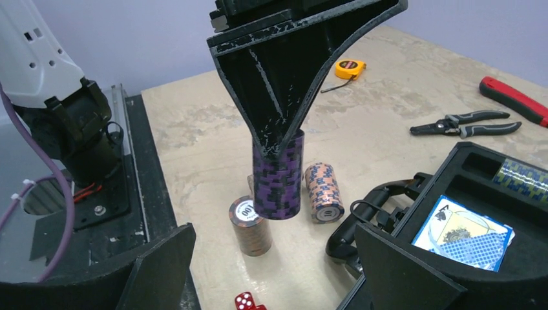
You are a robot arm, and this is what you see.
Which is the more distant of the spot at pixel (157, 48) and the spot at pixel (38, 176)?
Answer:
spot at pixel (157, 48)
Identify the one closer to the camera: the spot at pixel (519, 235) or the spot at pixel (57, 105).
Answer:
spot at pixel (519, 235)
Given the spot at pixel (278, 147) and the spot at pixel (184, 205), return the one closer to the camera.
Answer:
spot at pixel (278, 147)
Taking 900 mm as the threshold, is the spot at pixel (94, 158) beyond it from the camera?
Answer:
Nope.
